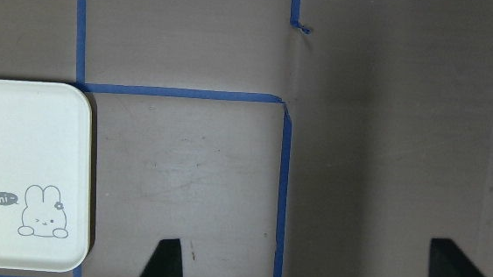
[request] Could you tell me the width of the bunny drawing in cm? Round it. Answer in JSON.
[reply] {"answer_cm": 5}
[request] Could you estimate how far the bunny drawing is from the camera in cm? Round it. Answer in JSON.
[reply] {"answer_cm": 48}
